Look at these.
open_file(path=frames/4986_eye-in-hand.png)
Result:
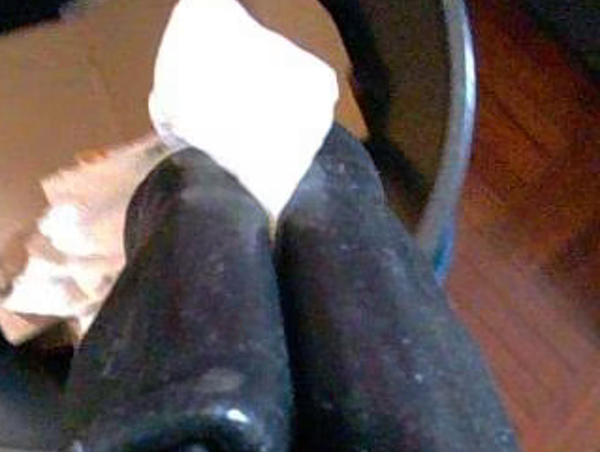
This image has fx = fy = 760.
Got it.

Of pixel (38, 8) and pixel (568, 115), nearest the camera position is pixel (38, 8).
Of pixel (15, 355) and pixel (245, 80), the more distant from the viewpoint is pixel (15, 355).
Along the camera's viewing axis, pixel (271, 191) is 7.3 centimeters out.
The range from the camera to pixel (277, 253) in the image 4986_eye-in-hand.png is 7.0 centimeters.
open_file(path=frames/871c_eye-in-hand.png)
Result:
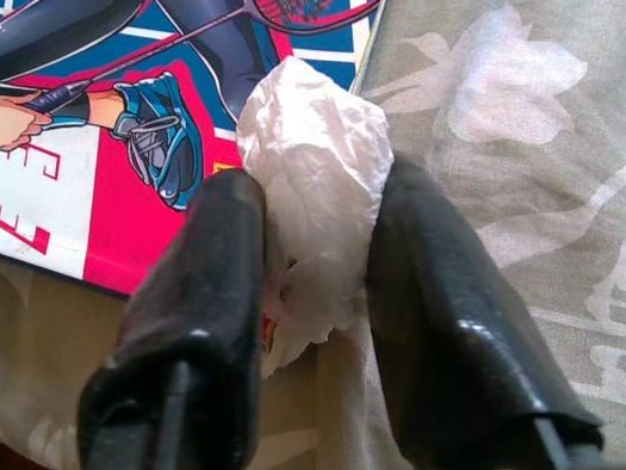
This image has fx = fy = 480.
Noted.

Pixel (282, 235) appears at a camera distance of 8.4 centimeters.
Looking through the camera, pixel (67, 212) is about 12.3 centimeters away.
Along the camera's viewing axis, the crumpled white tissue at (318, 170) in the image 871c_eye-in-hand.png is 7.9 centimeters out.
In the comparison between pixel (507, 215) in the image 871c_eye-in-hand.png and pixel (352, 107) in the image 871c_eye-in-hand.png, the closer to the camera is pixel (352, 107) in the image 871c_eye-in-hand.png.
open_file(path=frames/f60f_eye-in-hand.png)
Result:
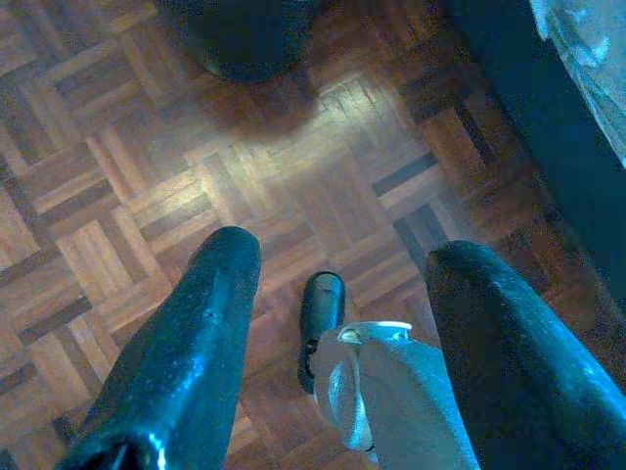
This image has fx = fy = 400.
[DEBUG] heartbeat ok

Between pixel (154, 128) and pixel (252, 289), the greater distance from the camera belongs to pixel (154, 128).
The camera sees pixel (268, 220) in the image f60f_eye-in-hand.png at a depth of 67.2 centimeters.
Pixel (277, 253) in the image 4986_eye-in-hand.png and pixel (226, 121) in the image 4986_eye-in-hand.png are 1.6 centimeters apart.
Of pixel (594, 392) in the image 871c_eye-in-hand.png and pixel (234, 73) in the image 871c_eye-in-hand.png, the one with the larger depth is pixel (234, 73) in the image 871c_eye-in-hand.png.
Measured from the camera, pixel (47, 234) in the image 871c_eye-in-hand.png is 12.3 centimeters away.
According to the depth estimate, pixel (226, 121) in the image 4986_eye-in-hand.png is 7.8 centimeters from the camera.
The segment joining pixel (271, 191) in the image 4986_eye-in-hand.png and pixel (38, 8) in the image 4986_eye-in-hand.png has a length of 38.5 centimeters.
